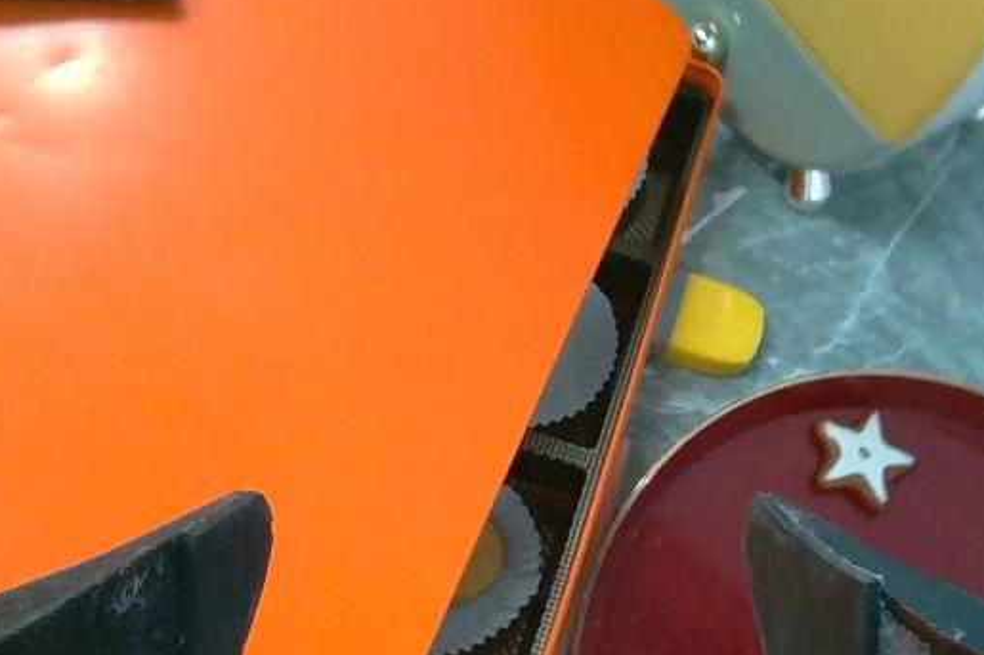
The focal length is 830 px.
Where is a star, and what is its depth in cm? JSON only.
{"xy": [864, 463], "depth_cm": 38.5}
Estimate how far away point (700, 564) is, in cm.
37.5
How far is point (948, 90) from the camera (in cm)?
31.8
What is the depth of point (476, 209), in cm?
26.8
